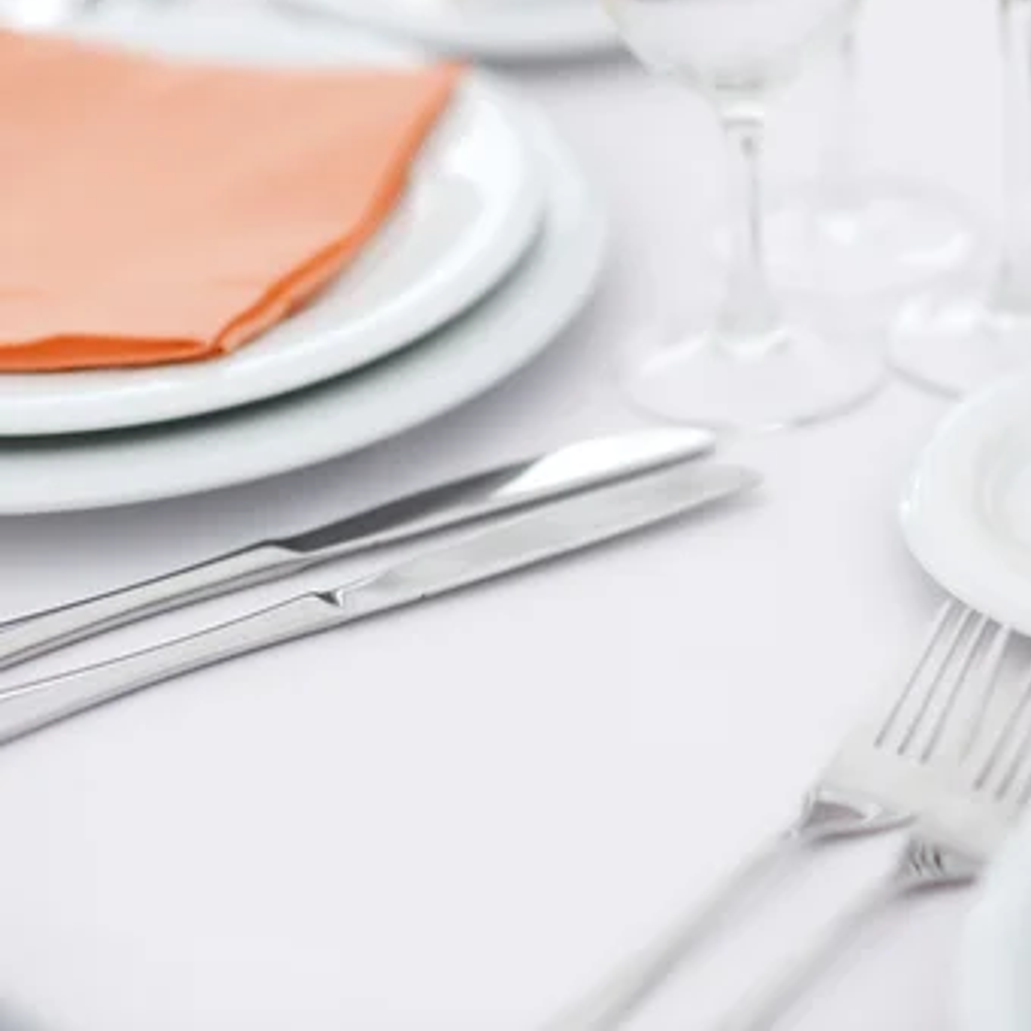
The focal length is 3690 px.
Let me check the distance from the wine glass stem at pixel <1020, 144> to the glass base at pixel <756, 380>. A rough figure will do. Use a full sentence.

The real-world distance between the wine glass stem at pixel <1020, 144> and the glass base at pixel <756, 380> is approximately 0.10 m.

Tell me by how much the wine glass stem at pixel <1020, 144> is farther from the camera than point <553, 750>. A rough figure will do. Use a full sentence.

The camera's distance to the wine glass stem at pixel <1020, 144> is greater than its distance to point <553, 750> by 0.17 m.

For this photo, is the glass base at pixel <756, 380> or point <899, 850> closer to the camera? Use a full sentence.

Weighing the glass base at pixel <756, 380> against point <899, 850> for camera distance, the nearer is point <899, 850>.

In three-dimensional space, how far apart are point <389, 435> and point <43, 407>? A rough figure will do. Use a full sentence.

As the crow flies, point <389, 435> to point <43, 407> is 0.08 m.

Say the depth of point <43, 407>. A rough figure will do. Use a full sentence.

The depth of point <43, 407> is 0.91 m.

Depth of point <389, 435> from the viewer? A rough figure will do. Use a full sentence.

The distance between the camera and point <389, 435> comes out to 0.93 m.

How distant is point <553, 750> from point <899, 850>? A rough figure will do. Use a full sentence.

The distance of point <899, 850> from point <553, 750> is about 0.09 m.

